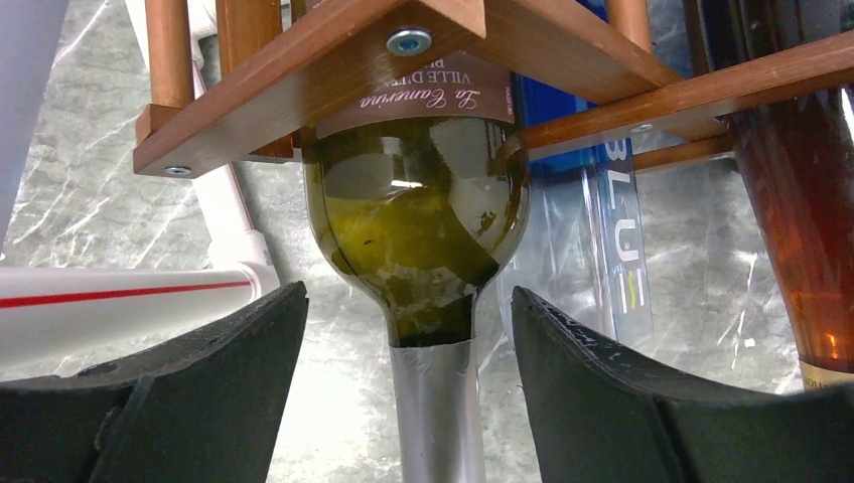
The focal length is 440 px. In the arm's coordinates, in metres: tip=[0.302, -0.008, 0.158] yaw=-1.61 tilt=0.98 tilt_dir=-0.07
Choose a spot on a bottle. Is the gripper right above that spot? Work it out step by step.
Bottle: at (790, 133)
Spot straight below the gripper: (408, 295)
Gap right in the image ≈ 0.133 m
Gap up in the image ≈ 0.058 m
Image right, in the arm's axes = (cos(yaw), sin(yaw)) = (cos(-1.61), sin(-1.61)) = (-0.039, -0.999)
Image up, in the arm's axes = (-sin(yaw), cos(yaw)) = (0.999, -0.039)
Move = gap right × image right + gap up × image up = 0.133 × (-0.039, -0.999) + 0.058 × (0.999, -0.039) = (0.053, -0.135) m
Target = tip + move = (0.302, -0.008) + (0.053, -0.135) = (0.355, -0.143) m
Distance to move = √(0.053² + (-0.135)²) = 0.145 m
Lined up (within 0.02 m)? 0.145 ≥ 0.02, so no
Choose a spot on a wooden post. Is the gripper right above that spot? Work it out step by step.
Wooden post: at (239, 35)
Spot straight below the gripper: (408, 295)
Gap right in the image ≈ -0.054 m
Gap up in the image ≈ 0.081 m
Image right, in the arm's axes = (cos(yaw), sin(yaw)) = (cos(-1.61), sin(-1.61)) = (-0.039, -0.999)
Image up, in the arm's axes = (-sin(yaw), cos(yaw)) = (0.999, -0.039)
Move = gap right × image right + gap up × image up = -0.054 × (-0.039, -0.999) + 0.081 × (0.999, -0.039) = (0.083, 0.051) m
Target = tip + move = (0.302, -0.008) + (0.083, 0.051) = (0.385, 0.043) m
Distance to move = √(0.083² + 0.051²) = 0.097 m
Lined up (within 0.02 m)? 0.097 ≥ 0.02, so no
